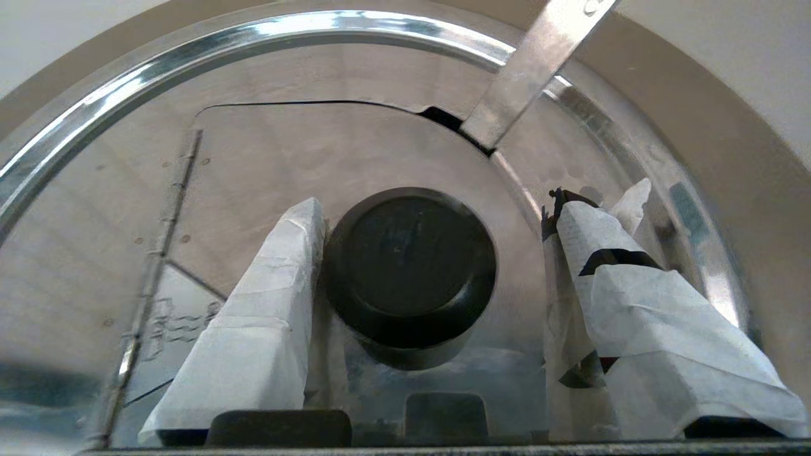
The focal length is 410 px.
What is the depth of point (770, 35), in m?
0.171
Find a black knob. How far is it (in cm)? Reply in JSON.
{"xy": [410, 259], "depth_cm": 10.3}
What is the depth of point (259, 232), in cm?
14.2
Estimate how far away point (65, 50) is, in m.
0.183
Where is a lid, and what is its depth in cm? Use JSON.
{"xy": [253, 146], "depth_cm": 15.7}
